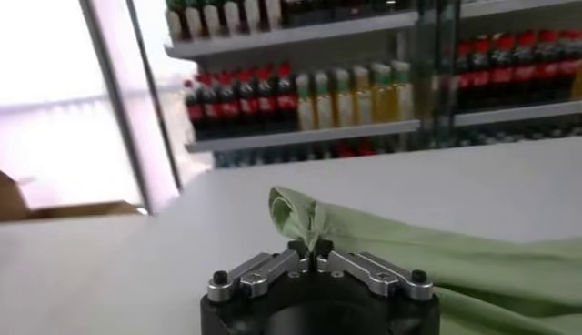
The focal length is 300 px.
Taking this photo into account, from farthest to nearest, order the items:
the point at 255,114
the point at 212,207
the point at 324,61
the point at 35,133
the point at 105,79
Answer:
1. the point at 35,133
2. the point at 105,79
3. the point at 324,61
4. the point at 255,114
5. the point at 212,207

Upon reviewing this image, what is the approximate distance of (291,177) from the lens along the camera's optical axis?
0.56 metres

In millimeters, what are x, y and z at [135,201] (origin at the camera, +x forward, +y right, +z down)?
(2136, -1109, 209)

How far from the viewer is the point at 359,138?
51.84 inches

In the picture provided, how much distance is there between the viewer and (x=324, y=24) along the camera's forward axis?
1.02 metres

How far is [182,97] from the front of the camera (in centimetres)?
174.1

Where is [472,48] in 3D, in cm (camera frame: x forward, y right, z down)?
(105.0, 64.1, -43.6)

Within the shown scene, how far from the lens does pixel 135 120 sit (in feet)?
6.20

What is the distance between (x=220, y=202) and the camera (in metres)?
0.50

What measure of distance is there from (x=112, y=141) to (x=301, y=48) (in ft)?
4.66

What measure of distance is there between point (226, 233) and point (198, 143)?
0.84 meters

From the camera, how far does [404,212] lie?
401mm

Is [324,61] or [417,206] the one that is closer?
[417,206]

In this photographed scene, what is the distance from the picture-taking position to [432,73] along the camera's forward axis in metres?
0.96

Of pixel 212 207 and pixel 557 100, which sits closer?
pixel 212 207

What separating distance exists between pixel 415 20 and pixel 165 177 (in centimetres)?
171.1

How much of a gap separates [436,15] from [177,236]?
945 millimetres

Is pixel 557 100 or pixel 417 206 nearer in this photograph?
pixel 417 206

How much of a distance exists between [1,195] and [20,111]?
551 millimetres

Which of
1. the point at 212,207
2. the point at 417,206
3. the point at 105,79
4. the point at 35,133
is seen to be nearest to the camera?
the point at 417,206

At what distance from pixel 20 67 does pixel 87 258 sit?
2.14 m

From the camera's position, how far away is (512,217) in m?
0.36

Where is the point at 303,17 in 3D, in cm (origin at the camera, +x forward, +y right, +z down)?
(103.9, 4.3, -53.6)
